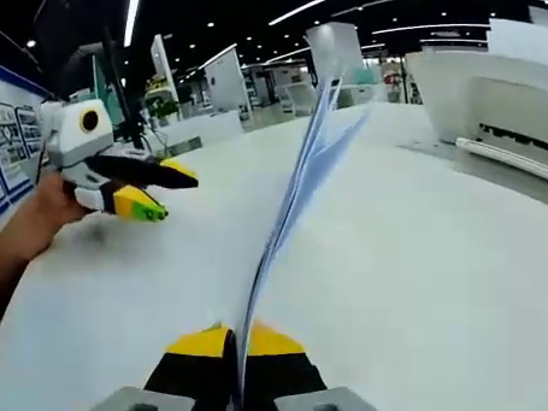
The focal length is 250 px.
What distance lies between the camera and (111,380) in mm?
94

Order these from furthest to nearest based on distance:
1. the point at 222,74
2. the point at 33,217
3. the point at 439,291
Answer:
the point at 222,74
the point at 33,217
the point at 439,291

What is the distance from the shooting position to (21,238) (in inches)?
8.25

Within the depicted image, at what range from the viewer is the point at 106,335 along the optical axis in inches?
4.91

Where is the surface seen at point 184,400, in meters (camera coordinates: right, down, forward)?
(-0.022, 0.053, 0.050)

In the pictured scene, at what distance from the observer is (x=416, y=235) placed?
6.79 inches

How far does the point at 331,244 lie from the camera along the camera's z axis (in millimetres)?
187

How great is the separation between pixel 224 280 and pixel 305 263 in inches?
2.25

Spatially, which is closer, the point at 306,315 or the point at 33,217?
the point at 306,315

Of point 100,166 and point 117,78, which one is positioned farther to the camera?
point 117,78

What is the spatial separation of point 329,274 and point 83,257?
0.850ft

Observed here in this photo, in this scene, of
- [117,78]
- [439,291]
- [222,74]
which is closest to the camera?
[439,291]

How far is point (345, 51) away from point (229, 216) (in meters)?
5.958

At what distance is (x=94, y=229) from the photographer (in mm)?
291

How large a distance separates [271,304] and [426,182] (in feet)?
0.708

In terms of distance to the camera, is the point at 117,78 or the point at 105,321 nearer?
the point at 105,321

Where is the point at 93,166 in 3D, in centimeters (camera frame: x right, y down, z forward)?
(-19.7, -4.5, 22.6)

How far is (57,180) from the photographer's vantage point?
0.685ft

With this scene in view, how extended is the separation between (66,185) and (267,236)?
22.9cm

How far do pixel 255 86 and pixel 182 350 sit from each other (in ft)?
18.882

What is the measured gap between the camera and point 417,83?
0.321 m

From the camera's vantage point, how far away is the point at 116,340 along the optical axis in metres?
0.122

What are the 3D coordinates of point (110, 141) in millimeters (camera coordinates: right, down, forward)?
(-185, -76, 241)
